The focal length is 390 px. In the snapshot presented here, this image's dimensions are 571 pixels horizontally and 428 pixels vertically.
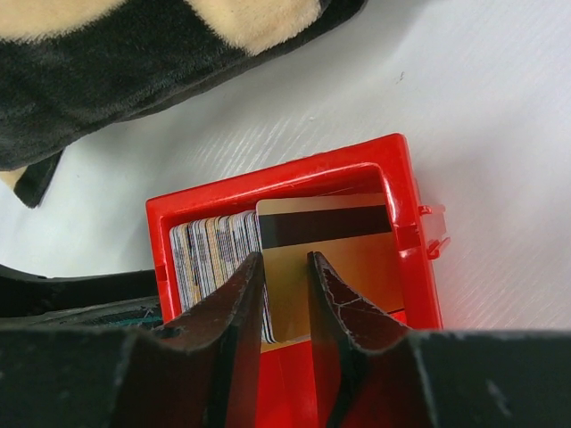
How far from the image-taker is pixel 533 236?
6.91 inches

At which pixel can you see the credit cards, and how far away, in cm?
(211,245), 16.5 cm

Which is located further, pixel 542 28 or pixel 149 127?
pixel 149 127

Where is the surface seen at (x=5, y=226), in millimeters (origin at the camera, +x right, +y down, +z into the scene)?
(-276, 12, 379)

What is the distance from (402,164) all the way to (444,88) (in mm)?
88

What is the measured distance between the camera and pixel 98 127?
7.70 inches

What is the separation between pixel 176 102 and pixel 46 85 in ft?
0.216

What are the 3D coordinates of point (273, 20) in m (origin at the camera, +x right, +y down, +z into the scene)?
(-0.005, -0.078, 0.154)

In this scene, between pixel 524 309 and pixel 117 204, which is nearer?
pixel 524 309

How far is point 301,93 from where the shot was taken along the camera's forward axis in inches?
8.99

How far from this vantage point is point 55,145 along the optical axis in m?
0.207

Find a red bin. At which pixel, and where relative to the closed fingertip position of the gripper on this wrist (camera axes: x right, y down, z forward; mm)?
[278, 183], offset (-2, -29, 0)

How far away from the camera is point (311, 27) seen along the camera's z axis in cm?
17.8

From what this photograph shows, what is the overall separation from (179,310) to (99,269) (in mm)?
177

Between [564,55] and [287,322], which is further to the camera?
[564,55]

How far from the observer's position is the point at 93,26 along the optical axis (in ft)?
0.459

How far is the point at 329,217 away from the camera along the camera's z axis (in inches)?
5.86

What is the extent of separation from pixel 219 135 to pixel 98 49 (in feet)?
0.372

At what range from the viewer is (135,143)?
0.293 m
